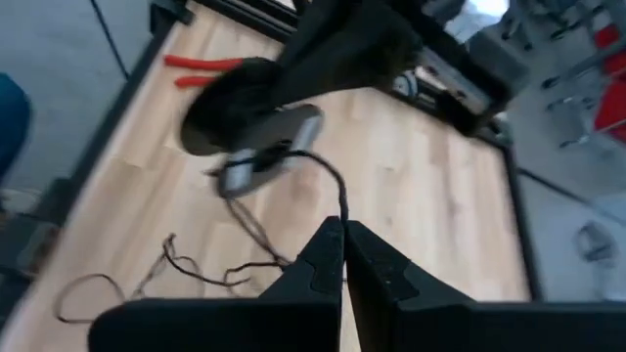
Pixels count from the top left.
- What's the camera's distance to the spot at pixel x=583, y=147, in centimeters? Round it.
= 282
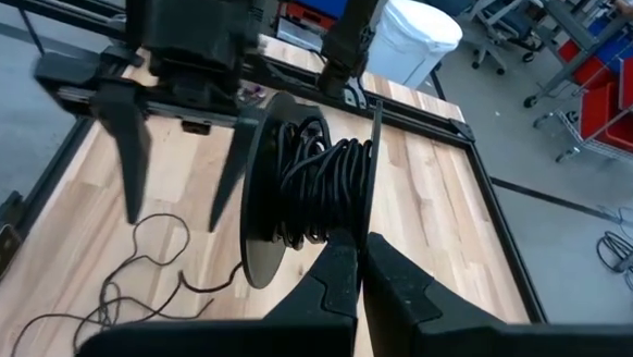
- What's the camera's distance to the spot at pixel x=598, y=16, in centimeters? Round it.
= 291
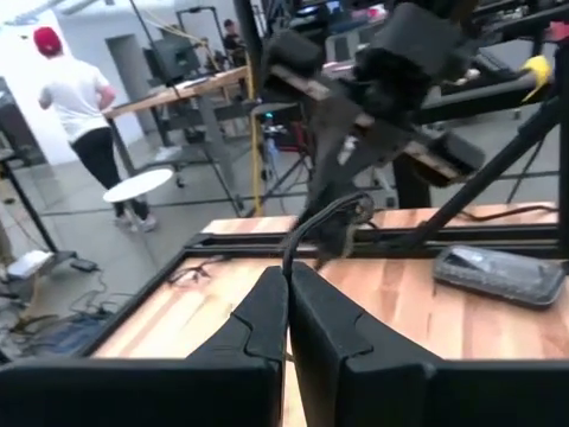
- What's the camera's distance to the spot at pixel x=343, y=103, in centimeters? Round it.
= 29
